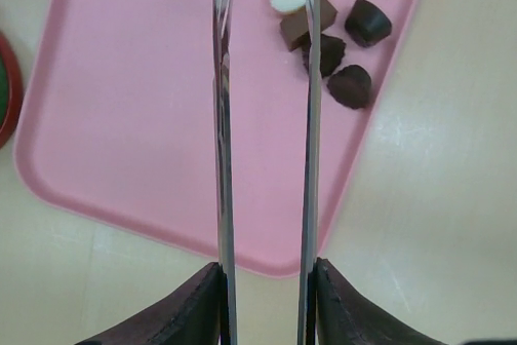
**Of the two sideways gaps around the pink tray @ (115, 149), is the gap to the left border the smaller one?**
yes

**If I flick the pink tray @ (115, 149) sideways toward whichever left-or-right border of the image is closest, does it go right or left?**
left

